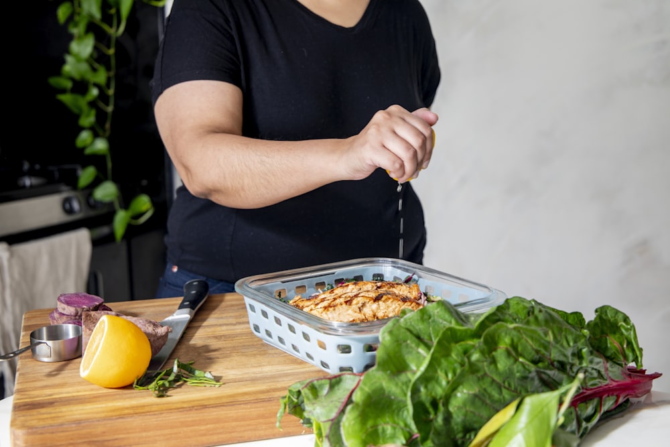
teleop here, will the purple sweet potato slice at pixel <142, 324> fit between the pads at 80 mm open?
Yes.
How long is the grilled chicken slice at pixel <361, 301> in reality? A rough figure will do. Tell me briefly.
Probably 127 mm.
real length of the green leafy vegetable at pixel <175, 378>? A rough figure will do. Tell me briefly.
Roughly 84 mm.
